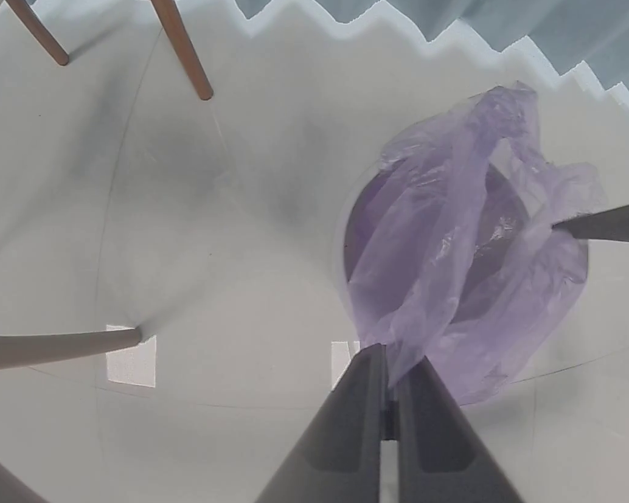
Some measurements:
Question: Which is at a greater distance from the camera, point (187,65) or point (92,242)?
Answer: point (92,242)

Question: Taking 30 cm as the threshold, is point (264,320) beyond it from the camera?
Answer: yes

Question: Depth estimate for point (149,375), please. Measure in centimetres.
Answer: 48.8 cm

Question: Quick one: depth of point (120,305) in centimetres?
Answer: 49.6 cm

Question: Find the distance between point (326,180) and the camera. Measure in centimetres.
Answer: 53.6 cm

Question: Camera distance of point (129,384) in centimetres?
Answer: 48.4 cm

